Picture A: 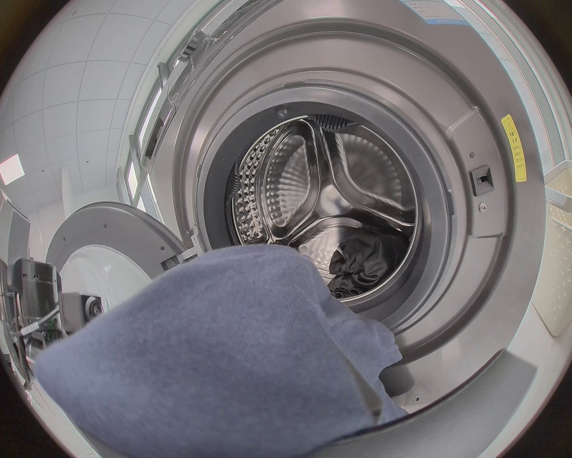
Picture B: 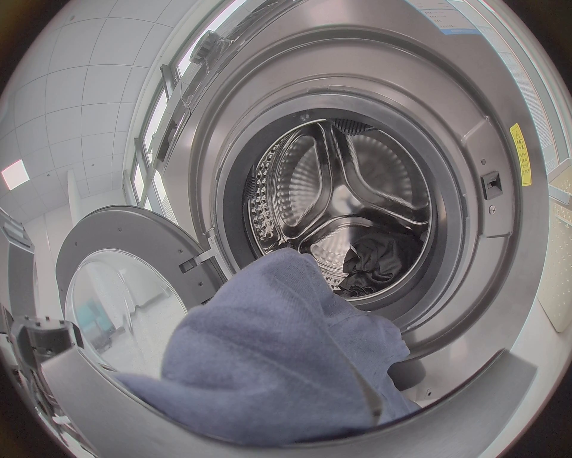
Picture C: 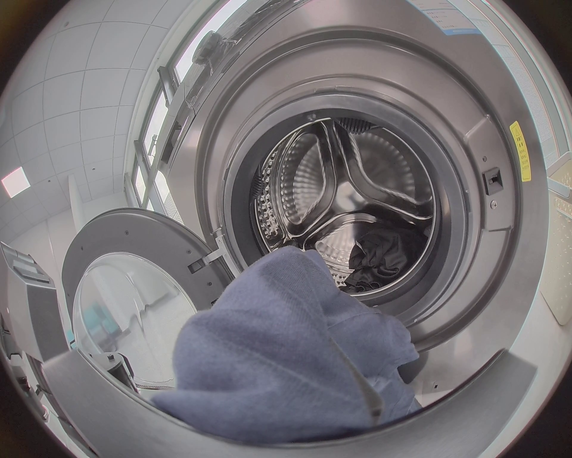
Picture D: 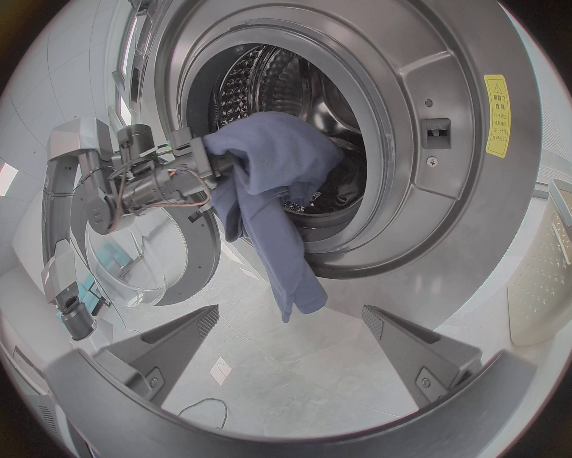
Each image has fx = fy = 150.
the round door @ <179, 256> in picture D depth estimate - 32.7 centimeters
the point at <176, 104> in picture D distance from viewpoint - 16.8 centimeters
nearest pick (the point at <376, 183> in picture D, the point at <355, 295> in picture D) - the point at <376, 183> in picture D
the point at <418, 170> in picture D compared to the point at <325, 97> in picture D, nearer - the point at <418, 170> in picture D
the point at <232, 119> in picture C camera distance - 17.3 centimeters
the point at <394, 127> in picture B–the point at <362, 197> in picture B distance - 30.1 centimeters
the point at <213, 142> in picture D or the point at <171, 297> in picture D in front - the point at <213, 142> in picture D
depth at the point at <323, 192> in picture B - 42.0 centimeters
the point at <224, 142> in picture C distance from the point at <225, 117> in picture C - 3.4 centimeters
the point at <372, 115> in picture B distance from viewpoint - 9.8 centimeters
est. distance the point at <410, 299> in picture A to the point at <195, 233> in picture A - 32.4 centimeters
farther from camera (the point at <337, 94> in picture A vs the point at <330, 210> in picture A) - the point at <330, 210> in picture A
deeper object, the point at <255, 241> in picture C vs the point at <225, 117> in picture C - the point at <255, 241> in picture C
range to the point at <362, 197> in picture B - 37.3 centimeters
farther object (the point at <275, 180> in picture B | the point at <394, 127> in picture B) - the point at <275, 180> in picture B
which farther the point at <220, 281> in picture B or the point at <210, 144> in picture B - the point at <220, 281> in picture B
